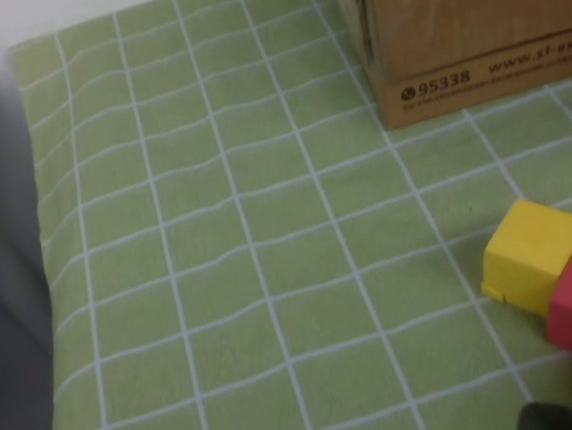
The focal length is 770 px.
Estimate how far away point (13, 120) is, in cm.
65.1
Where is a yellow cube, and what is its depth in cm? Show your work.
Position in the image: (534, 242)
Endpoints: (506, 301), (553, 208)
Apparent span = √((553 − 506)² + (301 − 208)²) = 104 px
Real span ≈ 4.9 cm
Distance from the camera = focal length × real span / apparent span = 770 × 4.9 / 104 = 36.3 cm
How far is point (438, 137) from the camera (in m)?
0.456
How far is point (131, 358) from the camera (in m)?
0.403
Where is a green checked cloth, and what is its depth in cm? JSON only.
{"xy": [293, 381], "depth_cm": 37.4}
